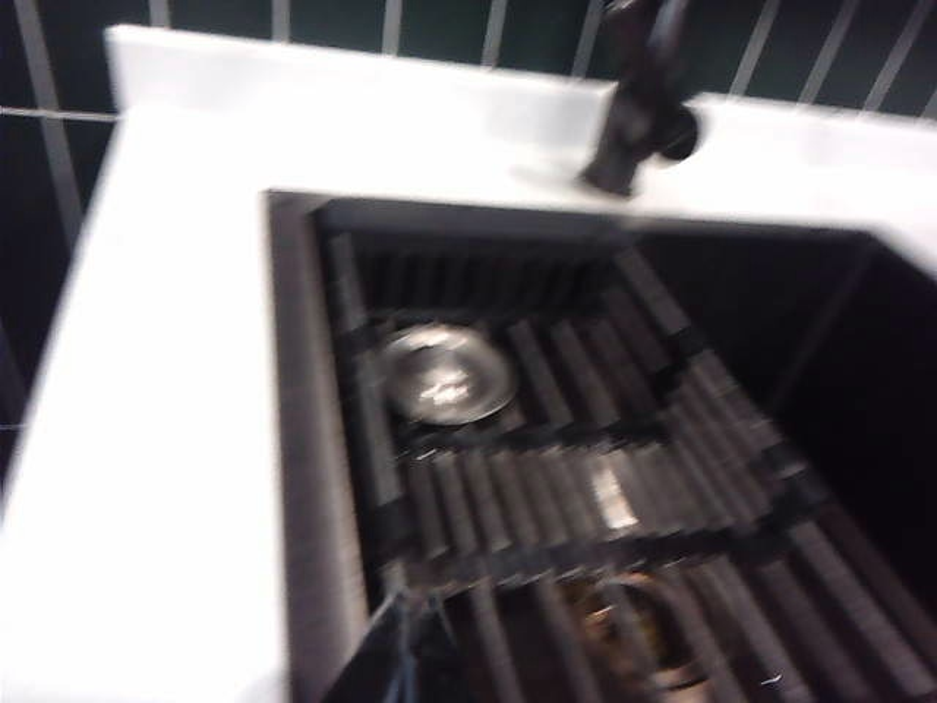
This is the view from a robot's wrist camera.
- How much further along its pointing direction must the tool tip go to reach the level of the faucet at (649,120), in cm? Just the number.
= 38.0
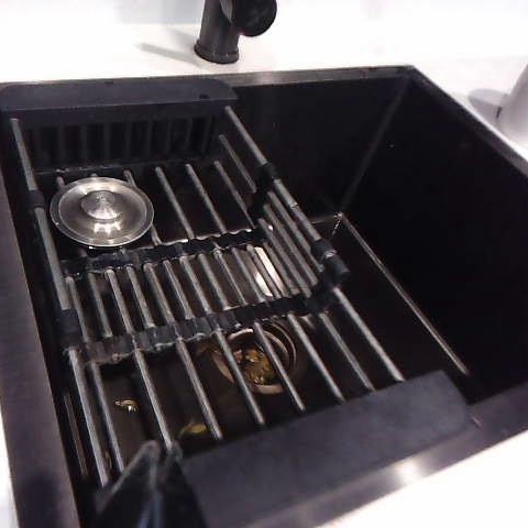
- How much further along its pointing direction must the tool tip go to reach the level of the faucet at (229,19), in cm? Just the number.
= 43.9
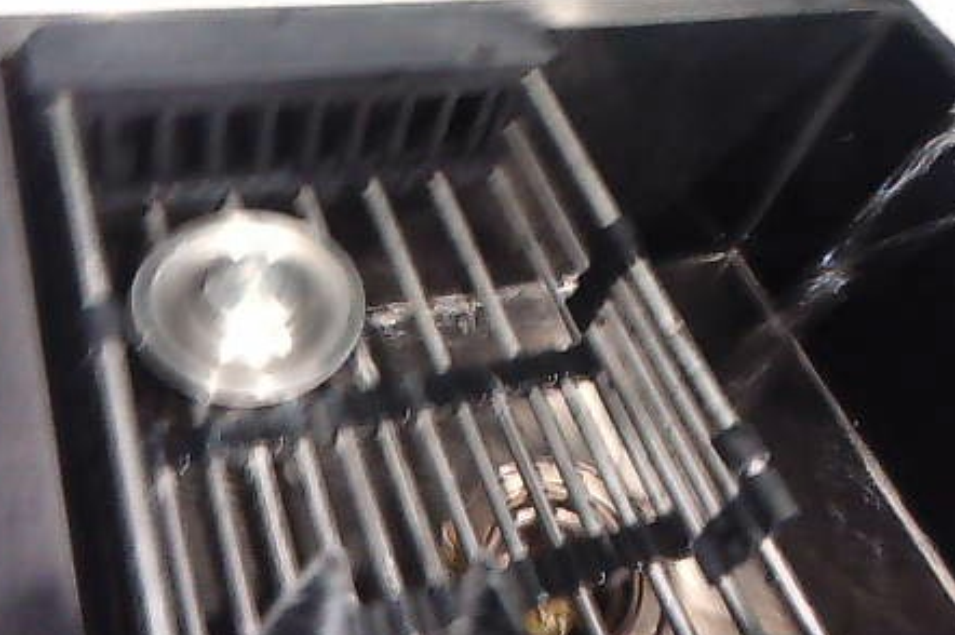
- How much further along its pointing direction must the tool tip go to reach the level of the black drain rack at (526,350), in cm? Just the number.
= 26.8
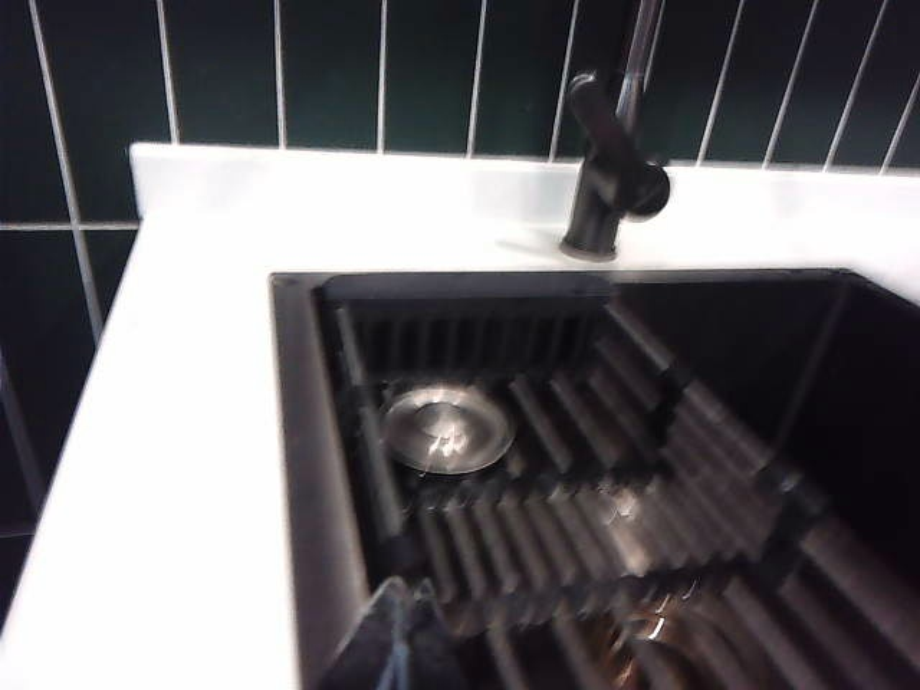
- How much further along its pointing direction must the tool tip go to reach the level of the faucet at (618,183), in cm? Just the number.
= 38.8
